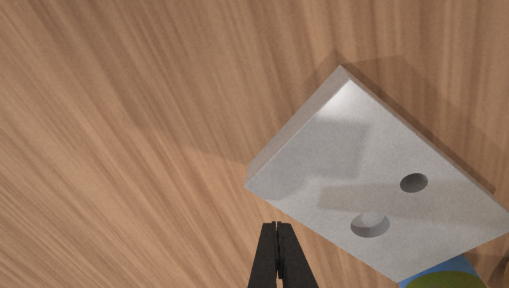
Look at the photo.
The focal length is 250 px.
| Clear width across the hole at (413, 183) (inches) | 0.5 |
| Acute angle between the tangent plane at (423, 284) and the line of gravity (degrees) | 0 |
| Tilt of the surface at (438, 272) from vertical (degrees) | 2 |
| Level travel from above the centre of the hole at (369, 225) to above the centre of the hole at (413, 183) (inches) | 1.3 |
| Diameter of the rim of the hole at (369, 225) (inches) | 0.8 |
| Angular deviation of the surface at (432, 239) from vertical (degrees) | 90 |
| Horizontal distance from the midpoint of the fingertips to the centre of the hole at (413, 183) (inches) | 2.6 |
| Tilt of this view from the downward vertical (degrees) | 32 |
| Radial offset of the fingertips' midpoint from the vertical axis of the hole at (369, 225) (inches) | 2.1 |
